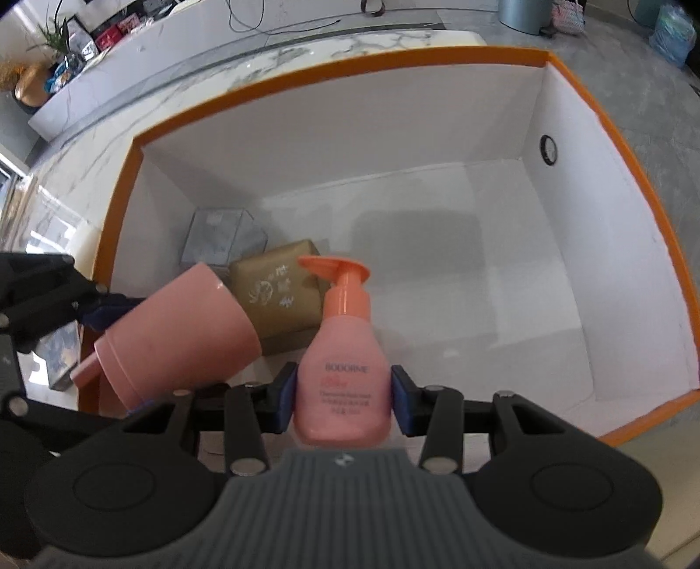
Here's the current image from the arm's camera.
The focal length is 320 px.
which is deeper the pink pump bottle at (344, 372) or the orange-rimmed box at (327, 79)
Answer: The orange-rimmed box
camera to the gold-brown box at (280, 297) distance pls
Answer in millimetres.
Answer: Roughly 192 mm
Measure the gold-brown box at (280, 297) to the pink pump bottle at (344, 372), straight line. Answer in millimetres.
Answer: Roughly 80 mm
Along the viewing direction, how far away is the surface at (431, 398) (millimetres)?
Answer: Roughly 100 mm
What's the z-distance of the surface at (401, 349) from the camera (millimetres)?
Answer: Roughly 214 mm
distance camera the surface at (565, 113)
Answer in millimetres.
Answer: Roughly 150 mm
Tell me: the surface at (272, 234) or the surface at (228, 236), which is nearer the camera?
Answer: The surface at (228, 236)
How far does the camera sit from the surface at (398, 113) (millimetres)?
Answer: Roughly 198 mm
